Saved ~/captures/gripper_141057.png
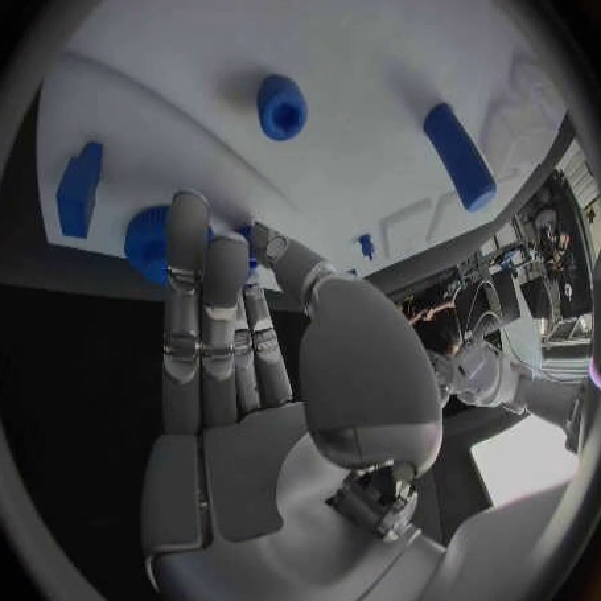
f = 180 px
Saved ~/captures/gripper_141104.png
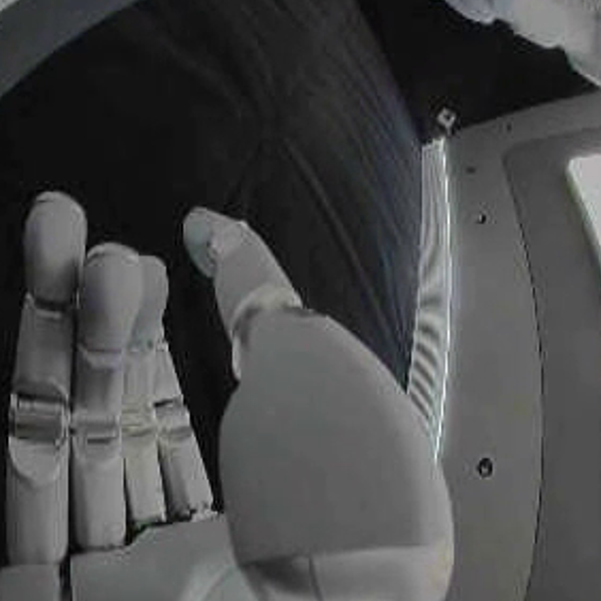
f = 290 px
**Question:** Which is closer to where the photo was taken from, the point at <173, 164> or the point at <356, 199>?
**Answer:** The point at <173, 164>.

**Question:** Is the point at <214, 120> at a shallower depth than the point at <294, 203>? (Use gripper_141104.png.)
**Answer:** Yep.

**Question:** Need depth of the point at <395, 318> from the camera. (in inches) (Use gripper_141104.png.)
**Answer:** Roughly 57.2 inches.

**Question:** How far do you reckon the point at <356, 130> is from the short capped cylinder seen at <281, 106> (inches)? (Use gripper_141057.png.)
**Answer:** Roughly 1.7 inches.

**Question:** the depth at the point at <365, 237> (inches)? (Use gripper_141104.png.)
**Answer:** Roughly 51.4 inches.

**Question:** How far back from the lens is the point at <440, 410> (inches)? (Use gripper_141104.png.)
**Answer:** Roughly 52.5 inches.

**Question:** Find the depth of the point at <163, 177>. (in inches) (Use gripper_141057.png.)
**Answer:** Roughly 2.4 inches.

